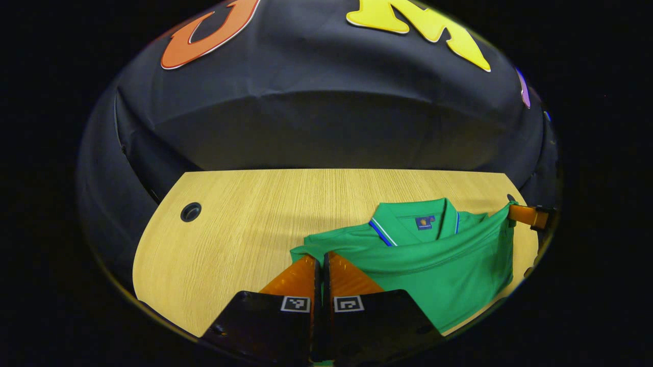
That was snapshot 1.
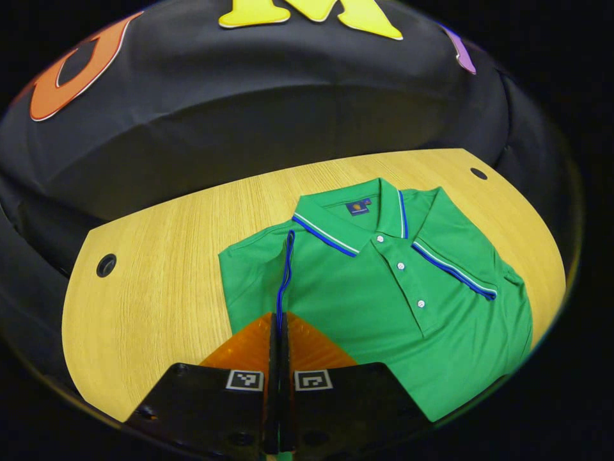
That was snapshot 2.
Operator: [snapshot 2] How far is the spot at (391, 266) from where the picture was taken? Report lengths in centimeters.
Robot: That's 20.7 centimetres.
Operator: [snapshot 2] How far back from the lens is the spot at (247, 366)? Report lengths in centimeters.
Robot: Depth: 7.1 centimetres.
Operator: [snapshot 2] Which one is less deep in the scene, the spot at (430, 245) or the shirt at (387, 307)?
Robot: The shirt at (387, 307), I think.
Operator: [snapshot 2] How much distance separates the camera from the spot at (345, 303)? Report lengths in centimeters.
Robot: It's about 18.4 centimetres away.
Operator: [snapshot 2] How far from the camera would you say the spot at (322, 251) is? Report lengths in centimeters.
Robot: Roughly 23.0 centimetres.
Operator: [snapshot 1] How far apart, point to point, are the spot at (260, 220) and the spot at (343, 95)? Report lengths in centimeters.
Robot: About 26.4 centimetres.
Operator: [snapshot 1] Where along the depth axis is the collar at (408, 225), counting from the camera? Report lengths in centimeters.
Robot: 23.3 centimetres.
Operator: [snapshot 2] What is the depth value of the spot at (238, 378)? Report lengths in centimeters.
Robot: Estimated at 5.7 centimetres.
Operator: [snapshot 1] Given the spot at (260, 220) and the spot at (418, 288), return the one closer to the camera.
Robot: The spot at (418, 288) is nearer the lens.
